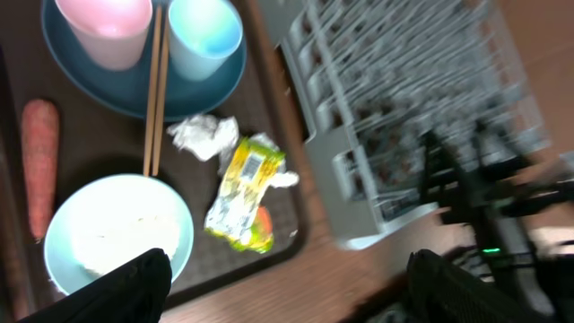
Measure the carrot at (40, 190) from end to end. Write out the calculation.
Actual size ≈ 13.2 cm
Edge pixels: (40, 100), (40, 240)
Apparent size = 240 − 100 = 140 px
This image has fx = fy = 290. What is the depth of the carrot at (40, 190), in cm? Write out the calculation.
Depth = focal length × actual size / apparent size = 290 × 13.2 / 140 = 27.3 cm
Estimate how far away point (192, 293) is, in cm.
32.2
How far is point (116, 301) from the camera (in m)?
0.068
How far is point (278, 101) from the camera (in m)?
0.425
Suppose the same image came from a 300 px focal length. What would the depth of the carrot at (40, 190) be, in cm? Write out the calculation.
Depth = focal length × actual size / apparent size = 300 × 13.2 / 140 = 28.3 cm
